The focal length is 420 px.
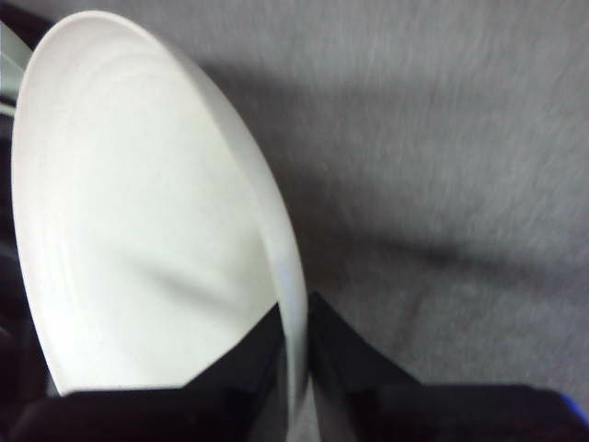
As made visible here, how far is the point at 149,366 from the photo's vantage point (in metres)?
0.206

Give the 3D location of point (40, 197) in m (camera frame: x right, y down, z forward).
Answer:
(-0.143, -0.013, 0.232)

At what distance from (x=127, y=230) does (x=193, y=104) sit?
8.5 centimetres

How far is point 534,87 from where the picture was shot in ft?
0.633

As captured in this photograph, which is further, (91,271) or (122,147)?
(91,271)

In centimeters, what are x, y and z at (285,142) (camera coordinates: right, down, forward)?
(-0.9, -4.8, 25.0)

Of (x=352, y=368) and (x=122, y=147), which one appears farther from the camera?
(x=122, y=147)

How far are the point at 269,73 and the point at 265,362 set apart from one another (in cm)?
21.1

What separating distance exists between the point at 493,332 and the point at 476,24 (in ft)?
0.490

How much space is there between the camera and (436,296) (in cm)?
20.7

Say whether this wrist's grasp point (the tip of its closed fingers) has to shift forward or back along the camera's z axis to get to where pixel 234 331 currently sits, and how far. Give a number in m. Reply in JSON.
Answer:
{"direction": "forward", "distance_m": 0.040}

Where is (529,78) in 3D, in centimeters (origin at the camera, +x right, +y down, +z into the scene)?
(10.5, -6.6, 19.4)

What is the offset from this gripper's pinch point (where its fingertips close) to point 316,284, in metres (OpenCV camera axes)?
(0.008, 0.009, 0.105)

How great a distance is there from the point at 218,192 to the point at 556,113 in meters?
0.154

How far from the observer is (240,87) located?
0.269 meters

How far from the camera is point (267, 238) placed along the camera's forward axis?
106 millimetres

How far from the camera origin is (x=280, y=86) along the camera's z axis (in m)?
0.254

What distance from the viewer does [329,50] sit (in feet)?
0.791

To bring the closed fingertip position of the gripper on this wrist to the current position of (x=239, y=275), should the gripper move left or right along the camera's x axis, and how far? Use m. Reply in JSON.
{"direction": "left", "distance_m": 0.024}

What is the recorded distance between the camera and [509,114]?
19.7 cm

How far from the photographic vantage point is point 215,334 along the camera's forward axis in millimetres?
179

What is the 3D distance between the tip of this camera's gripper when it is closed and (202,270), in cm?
6.3

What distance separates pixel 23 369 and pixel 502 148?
40.1 centimetres

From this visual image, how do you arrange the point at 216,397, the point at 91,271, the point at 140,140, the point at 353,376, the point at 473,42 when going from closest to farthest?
the point at 216,397, the point at 353,376, the point at 140,140, the point at 473,42, the point at 91,271

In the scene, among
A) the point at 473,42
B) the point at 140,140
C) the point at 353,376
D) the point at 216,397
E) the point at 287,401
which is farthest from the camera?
the point at 473,42

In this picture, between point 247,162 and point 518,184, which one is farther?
point 518,184

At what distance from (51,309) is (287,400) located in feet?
0.629
